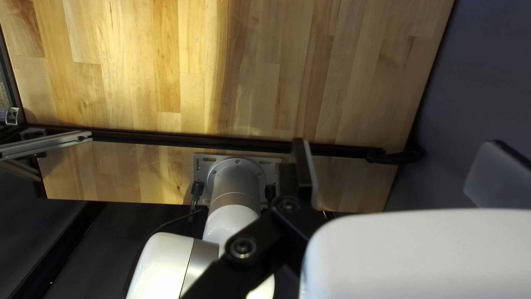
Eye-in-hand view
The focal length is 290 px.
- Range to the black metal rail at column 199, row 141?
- ~586 millimetres
